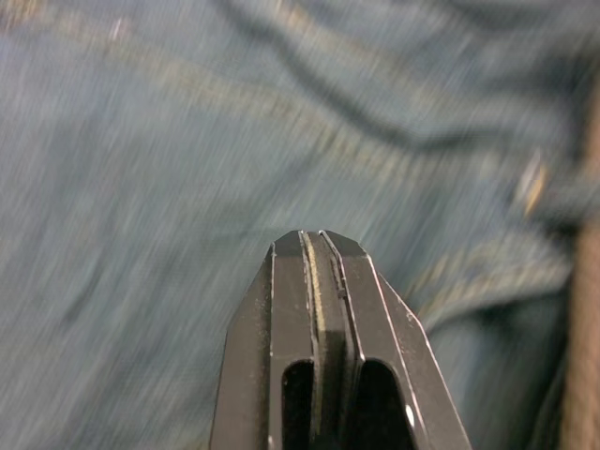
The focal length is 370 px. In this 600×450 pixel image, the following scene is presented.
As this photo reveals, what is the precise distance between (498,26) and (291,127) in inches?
4.17

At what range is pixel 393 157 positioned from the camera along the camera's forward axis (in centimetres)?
12.0

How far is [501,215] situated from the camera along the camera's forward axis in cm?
10.3

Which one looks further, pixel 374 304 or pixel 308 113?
pixel 308 113

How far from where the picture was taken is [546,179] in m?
0.106

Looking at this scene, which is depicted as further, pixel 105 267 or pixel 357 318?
pixel 105 267

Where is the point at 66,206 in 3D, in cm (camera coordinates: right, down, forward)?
(-6.5, -0.5, 10.4)

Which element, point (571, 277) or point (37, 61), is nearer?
point (571, 277)

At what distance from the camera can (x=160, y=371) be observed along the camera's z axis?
8.5 centimetres

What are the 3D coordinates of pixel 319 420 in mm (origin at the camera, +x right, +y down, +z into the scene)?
(4, 33, 63)

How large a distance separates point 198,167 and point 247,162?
0.59 inches

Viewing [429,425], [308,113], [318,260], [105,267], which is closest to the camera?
[429,425]

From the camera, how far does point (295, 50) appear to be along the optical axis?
14.2 cm

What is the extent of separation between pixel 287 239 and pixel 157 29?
0.110m

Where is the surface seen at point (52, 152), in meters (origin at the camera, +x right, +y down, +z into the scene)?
(-0.075, -0.022, 0.112)

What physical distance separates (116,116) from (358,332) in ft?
0.349

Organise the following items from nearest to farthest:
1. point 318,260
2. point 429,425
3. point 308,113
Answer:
point 429,425
point 318,260
point 308,113

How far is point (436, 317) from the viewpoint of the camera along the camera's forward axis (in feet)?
0.279

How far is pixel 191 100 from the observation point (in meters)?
0.127

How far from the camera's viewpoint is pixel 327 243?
0.082 meters

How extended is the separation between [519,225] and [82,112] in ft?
0.450

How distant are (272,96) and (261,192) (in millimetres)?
40

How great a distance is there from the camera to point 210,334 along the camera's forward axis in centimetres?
9.0
